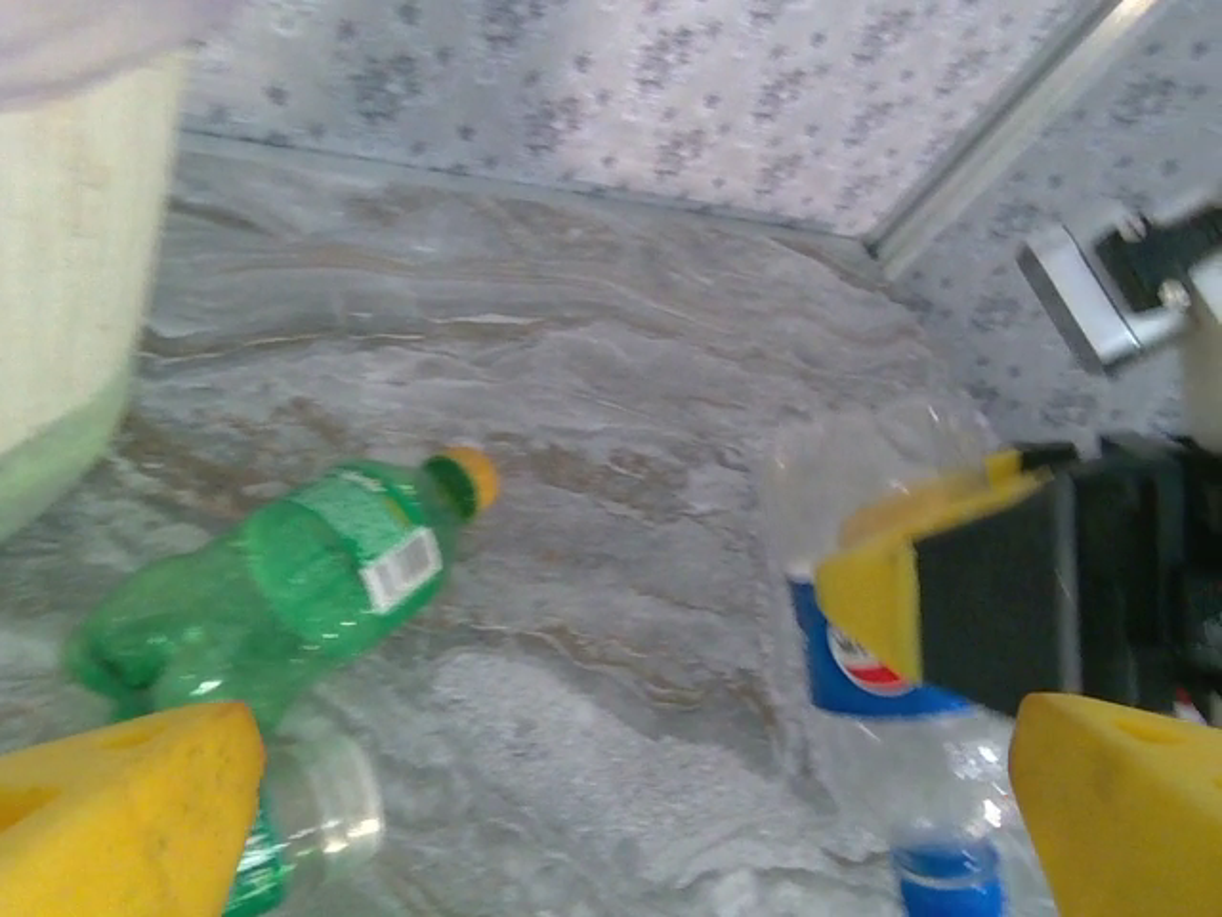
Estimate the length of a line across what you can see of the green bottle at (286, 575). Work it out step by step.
Physical size: about 5.5 cm
Opposite edges: (242, 521), (352, 656)
Size in pixels = sqrt((352 - 242)^2 + (656 - 521)^2) = 174 px
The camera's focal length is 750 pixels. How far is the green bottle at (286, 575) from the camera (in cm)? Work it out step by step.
Distance = focal length * physical size / size in pixels = 750 * 5.5 / 174 = 23.7 cm
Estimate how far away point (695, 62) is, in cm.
51.2
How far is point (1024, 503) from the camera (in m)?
0.17
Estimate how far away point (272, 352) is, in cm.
33.8
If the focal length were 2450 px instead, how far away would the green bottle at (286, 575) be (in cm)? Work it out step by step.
Distance = focal length * physical size / size in pixels = 2450 * 5.5 / 174 = 77.4 cm
